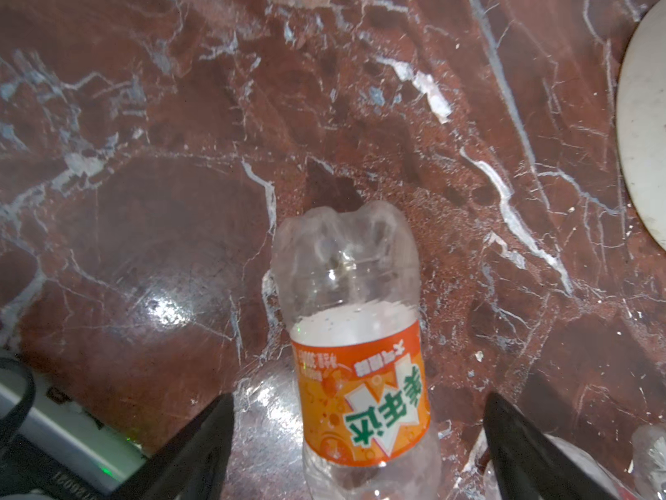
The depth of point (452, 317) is 17 centimetres.
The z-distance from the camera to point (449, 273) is 17 centimetres.
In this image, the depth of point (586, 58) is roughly 19 centimetres.
